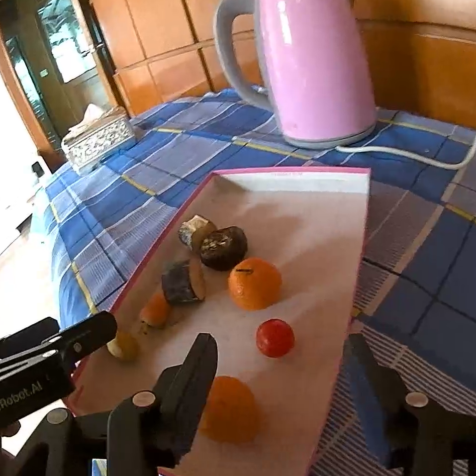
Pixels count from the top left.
Does the tray at (301, 217) have to move farther from or closer to the camera to get to the orange at (232, 419)?
[1] closer
[2] farther
[1] closer
Going by the picture alone, is the tray at (301, 217) up or down from the orange at (232, 419)? Choose one.
[1] up
[2] down
[1] up
Assess: is the fruit at (254, 280) too wide for a finger spread of 0.64 inches?
[1] Yes
[2] No
[1] Yes
Image-space vertical direction needed to move the fruit at (254, 280) onto the orange at (232, 419): up or down?
[1] up
[2] down
[2] down
